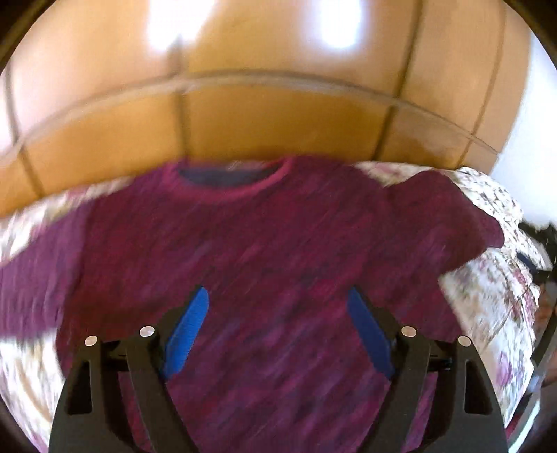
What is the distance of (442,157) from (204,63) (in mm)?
664

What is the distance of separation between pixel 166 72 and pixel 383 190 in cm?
36.1

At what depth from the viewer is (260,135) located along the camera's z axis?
0.354 m

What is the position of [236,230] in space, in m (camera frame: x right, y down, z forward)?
(-0.038, -0.004, 0.199)

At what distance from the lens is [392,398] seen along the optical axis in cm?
4.1

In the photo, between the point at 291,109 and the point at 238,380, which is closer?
the point at 238,380

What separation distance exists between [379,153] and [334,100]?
0.186 m

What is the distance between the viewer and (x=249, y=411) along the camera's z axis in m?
0.106

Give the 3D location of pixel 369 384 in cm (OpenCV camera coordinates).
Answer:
(7.0, 11.4, 12.3)

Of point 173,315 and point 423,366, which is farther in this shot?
point 173,315

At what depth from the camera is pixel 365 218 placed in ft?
0.716

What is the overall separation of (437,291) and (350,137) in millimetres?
334

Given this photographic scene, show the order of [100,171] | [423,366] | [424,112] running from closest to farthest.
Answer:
[423,366], [100,171], [424,112]

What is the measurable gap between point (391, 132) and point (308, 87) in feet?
0.750

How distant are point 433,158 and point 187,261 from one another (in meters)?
0.665

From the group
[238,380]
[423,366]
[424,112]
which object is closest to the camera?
[423,366]

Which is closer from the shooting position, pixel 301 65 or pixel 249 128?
pixel 301 65

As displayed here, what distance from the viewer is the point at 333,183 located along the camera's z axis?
24.5 centimetres

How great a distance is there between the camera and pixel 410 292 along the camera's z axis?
0.626 ft

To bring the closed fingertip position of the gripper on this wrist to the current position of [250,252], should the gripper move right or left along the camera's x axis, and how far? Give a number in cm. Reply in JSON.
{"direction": "left", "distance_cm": 2.3}

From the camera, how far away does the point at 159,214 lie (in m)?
0.197

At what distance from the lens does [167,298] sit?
15.1cm

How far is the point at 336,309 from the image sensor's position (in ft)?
0.533

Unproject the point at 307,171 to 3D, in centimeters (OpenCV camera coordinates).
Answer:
(3.6, -7.7, 25.6)

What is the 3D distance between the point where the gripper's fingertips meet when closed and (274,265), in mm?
52

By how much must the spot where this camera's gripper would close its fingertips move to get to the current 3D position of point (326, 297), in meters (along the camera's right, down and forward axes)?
(0.040, 0.016, 0.038)

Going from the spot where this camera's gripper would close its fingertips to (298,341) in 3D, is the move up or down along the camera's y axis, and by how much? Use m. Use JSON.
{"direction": "down", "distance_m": 0.044}
